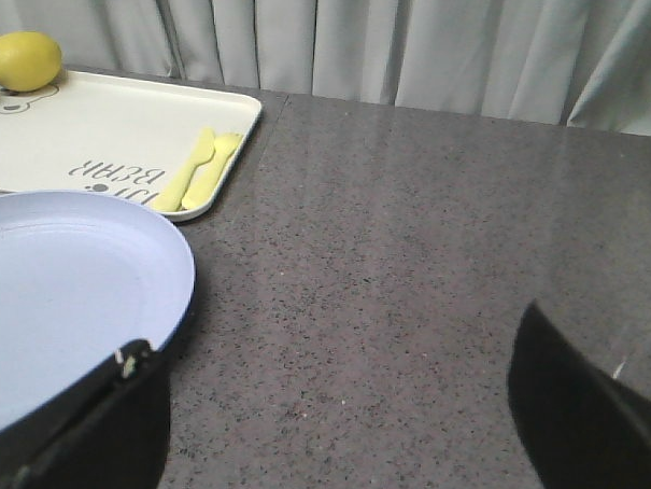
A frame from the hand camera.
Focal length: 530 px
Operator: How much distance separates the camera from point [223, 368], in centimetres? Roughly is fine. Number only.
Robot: 35
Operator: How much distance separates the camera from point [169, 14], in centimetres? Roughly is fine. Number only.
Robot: 67
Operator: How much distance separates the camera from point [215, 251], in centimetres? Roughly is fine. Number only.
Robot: 44
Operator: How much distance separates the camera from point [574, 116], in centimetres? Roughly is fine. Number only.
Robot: 69
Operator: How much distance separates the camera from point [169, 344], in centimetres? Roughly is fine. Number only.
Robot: 36
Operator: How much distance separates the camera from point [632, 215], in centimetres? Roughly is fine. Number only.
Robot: 53
